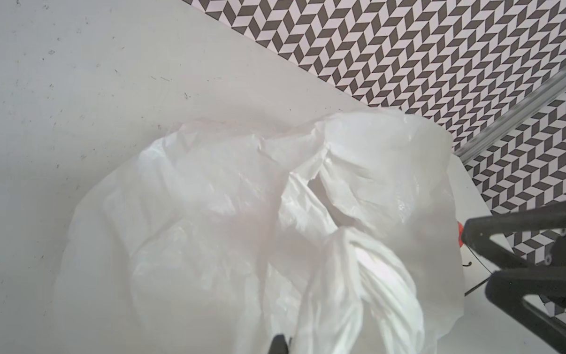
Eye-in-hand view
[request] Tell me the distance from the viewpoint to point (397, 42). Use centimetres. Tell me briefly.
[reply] Point (397, 42) is at a depth of 63.1 centimetres.
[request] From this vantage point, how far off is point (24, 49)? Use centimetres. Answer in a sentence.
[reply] In this image, the depth of point (24, 49) is roughly 28.4 centimetres.
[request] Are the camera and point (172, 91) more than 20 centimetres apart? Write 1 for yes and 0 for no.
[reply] 1
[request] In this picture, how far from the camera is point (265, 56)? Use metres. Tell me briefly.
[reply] Point (265, 56) is at a depth of 0.555 metres.
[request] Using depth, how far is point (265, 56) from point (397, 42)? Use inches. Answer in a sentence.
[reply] A straight line from point (265, 56) to point (397, 42) would be 10.8 inches long.
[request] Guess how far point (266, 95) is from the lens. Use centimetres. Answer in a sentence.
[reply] The estimated depth of point (266, 95) from the camera is 47.9 centimetres.
